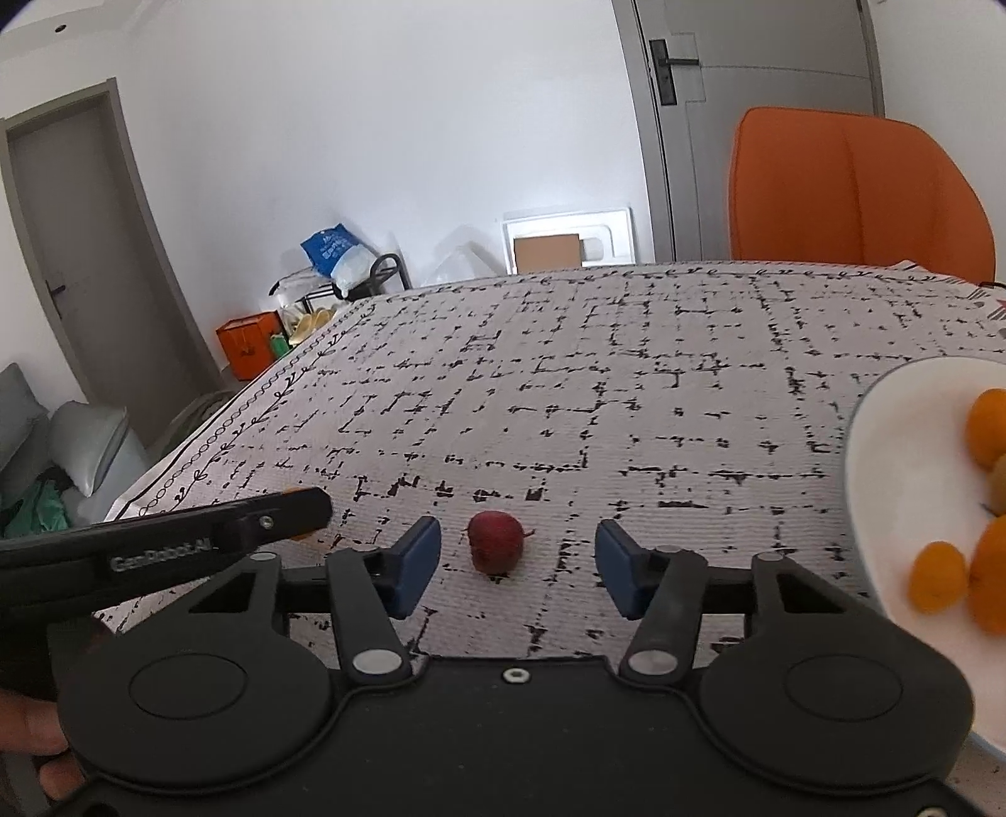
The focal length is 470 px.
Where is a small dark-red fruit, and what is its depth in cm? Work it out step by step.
Pixel: (495, 548)
Edges: (466, 531), (522, 555)
Span in pixels = sqrt((522 - 466)^2 + (555 - 531)^2) = 61 px
Actual span: about 2.3 cm
Distance from the camera = focal length * actual span / span in pixels = 470 * 2.3 / 61 = 17.7 cm
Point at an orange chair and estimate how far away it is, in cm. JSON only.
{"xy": [862, 195], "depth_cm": 50.2}
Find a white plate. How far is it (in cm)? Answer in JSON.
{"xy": [893, 478], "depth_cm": 13.9}
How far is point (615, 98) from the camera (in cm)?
125.7
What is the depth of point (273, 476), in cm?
25.8
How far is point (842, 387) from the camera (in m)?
0.216
